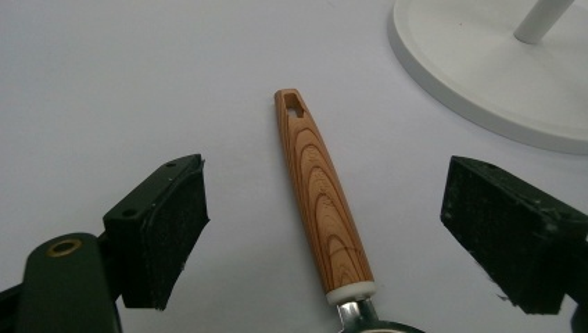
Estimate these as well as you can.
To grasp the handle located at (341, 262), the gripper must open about 0.8 in.
